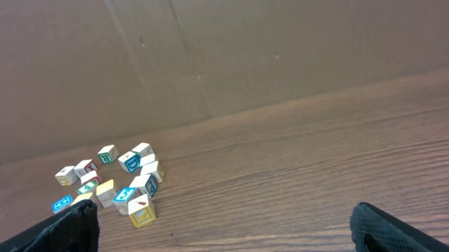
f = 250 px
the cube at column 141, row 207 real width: 3.5 cm
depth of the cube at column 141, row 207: 36.5 cm
